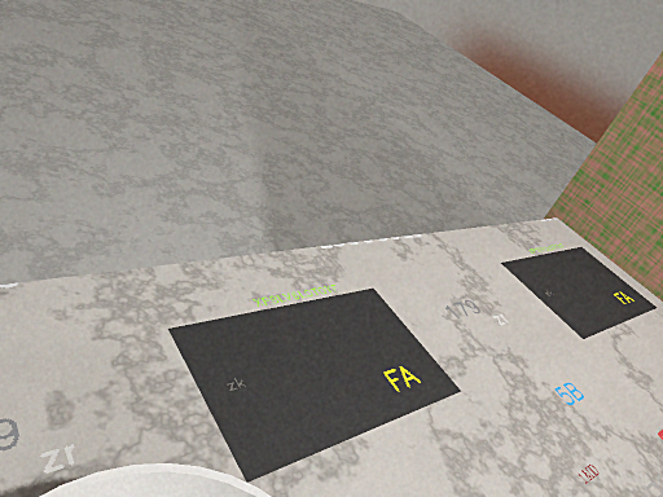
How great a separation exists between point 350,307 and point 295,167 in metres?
1.89

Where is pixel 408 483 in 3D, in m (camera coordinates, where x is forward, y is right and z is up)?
(0.257, 0.036, -0.111)

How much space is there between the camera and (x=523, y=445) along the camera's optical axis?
30.4cm

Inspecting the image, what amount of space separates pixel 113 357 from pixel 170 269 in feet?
0.23

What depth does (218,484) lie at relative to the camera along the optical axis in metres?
0.18

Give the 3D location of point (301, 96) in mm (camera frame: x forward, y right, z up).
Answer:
(2843, -159, 796)

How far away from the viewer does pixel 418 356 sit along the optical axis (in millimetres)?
332

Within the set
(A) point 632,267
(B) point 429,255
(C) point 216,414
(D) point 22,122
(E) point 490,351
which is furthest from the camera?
(D) point 22,122

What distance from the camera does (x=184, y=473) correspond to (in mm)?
175

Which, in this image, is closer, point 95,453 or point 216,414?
point 95,453

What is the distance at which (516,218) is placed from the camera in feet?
8.54

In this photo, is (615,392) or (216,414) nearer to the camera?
(216,414)

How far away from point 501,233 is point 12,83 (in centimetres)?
198.9

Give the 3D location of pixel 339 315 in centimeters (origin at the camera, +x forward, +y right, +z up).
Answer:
(33.5, 0.5, -4.1)

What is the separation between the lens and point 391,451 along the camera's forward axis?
0.27 metres

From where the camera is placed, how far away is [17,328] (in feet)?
0.81

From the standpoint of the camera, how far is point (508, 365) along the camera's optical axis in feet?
1.17

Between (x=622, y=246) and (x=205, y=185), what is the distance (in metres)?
1.50

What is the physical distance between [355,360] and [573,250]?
33.2 cm

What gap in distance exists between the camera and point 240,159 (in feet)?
6.82

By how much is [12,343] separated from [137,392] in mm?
59

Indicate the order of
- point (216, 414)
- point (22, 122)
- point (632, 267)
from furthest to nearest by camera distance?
point (22, 122)
point (632, 267)
point (216, 414)

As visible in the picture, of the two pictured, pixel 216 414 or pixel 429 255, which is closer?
pixel 216 414
